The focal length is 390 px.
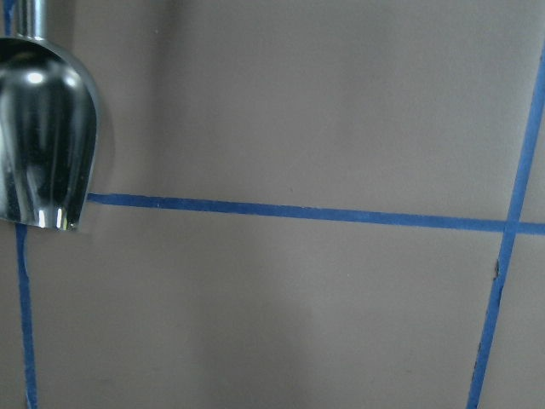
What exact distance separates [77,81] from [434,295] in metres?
0.328

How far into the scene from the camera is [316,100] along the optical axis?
302 millimetres

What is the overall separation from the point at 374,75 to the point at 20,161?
0.899ft

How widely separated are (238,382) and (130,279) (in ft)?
0.439

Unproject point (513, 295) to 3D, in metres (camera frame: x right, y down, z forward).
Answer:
(0.204, 0.078, 0.334)

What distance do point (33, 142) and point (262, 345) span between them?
9.67 inches

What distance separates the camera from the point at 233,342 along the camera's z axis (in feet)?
1.138

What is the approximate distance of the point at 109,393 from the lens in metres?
0.360

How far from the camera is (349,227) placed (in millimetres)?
323

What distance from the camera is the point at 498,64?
294 mm

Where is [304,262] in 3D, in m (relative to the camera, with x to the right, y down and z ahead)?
(0.026, 0.050, 0.330)

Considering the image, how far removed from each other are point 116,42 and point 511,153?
315 millimetres

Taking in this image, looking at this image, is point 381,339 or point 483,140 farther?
point 381,339

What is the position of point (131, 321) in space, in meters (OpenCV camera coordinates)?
(-0.124, 0.103, 0.344)

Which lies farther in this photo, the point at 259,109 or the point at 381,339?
the point at 381,339

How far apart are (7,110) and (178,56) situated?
12.7 centimetres

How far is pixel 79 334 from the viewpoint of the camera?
34.7cm

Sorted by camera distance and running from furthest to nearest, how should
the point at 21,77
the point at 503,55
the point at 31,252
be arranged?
the point at 31,252 > the point at 503,55 > the point at 21,77

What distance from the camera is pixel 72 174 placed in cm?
30.2

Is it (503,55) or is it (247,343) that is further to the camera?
(247,343)

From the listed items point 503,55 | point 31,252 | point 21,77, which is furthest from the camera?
point 31,252

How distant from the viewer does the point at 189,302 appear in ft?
1.112

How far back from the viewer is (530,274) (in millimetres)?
329
